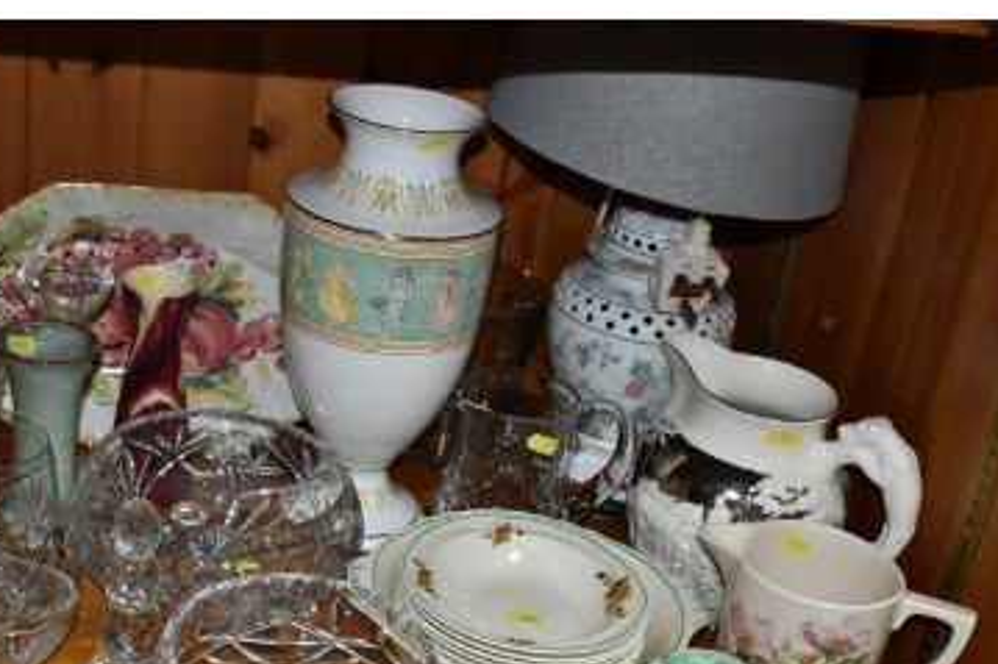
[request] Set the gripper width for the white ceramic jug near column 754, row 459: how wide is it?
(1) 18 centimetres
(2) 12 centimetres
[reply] 1
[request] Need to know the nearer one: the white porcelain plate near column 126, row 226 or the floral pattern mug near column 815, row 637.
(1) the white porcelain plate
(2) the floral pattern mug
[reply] 2
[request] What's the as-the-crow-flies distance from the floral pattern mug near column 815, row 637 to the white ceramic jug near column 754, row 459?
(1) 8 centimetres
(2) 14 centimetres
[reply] 2
